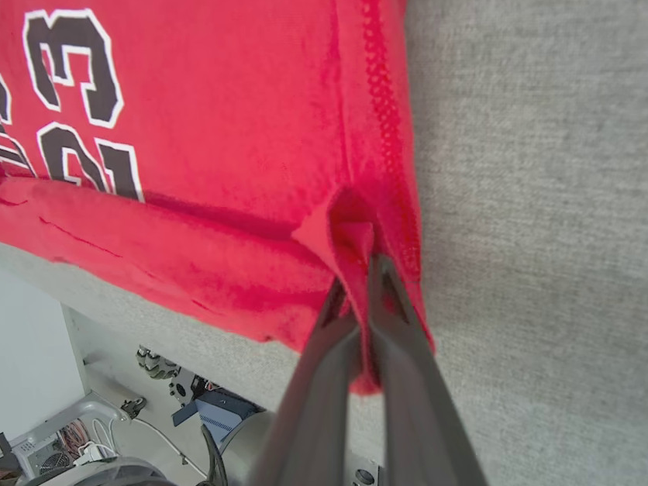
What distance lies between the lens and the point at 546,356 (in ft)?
0.330

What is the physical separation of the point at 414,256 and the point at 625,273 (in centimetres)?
5.1

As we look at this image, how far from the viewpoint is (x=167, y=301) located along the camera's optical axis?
18.4 cm

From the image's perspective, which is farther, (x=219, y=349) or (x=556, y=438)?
(x=219, y=349)

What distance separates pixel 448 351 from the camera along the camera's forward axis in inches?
4.63

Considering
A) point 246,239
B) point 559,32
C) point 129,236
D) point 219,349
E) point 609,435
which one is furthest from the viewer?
point 219,349

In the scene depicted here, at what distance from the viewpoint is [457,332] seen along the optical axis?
11.3 cm

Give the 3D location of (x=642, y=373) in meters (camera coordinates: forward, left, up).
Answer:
(0.088, -0.079, -0.033)

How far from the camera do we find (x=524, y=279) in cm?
9.7

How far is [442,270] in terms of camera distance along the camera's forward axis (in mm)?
109

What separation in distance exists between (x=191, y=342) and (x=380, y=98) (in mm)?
169

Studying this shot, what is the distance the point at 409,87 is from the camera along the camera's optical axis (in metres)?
0.097

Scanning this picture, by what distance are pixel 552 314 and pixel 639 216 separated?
0.032 meters

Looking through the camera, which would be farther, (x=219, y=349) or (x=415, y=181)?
(x=219, y=349)

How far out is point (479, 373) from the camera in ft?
0.375

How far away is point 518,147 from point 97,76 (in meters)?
0.165

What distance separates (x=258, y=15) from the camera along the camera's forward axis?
11.0 cm

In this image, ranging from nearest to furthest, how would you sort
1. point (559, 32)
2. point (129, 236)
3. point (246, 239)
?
point (559, 32) → point (246, 239) → point (129, 236)

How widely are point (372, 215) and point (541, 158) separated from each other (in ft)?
0.146

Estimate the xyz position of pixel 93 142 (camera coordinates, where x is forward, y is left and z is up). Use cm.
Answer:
(17.9, 10.5, 4.6)

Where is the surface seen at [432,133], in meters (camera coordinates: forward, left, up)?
(0.098, -0.029, 0.029)

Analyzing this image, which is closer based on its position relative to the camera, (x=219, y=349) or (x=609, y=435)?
(x=609, y=435)
